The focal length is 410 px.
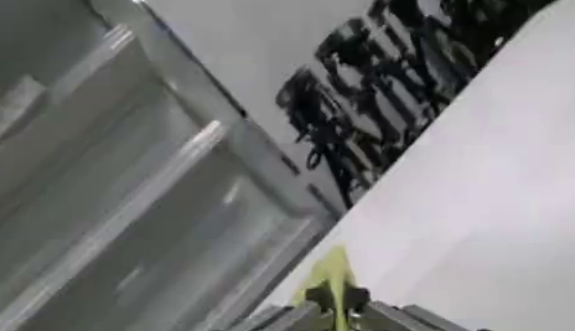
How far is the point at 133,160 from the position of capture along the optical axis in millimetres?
1428

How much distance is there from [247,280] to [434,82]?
40.50 inches

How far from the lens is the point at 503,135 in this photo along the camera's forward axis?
42.4 cm

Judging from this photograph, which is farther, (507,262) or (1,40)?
(1,40)

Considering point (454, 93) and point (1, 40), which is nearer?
point (1, 40)

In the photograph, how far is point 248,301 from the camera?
3.314 feet

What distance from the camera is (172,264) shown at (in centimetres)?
136.7

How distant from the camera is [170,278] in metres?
1.36

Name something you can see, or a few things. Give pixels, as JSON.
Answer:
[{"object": "yellow-green fabric", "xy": [336, 270]}]

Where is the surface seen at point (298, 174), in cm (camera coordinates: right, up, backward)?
(2.7, -2.2, -100.6)

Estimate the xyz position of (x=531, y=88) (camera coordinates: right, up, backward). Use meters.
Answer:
(0.287, 0.091, -0.470)

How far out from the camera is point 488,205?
0.33 m

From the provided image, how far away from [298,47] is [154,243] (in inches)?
38.89

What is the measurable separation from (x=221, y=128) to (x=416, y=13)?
2.765 ft

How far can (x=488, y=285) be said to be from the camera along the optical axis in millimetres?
251

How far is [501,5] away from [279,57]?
84.7 centimetres

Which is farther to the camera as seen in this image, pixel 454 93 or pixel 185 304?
pixel 454 93

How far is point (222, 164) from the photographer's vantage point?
4.742 ft
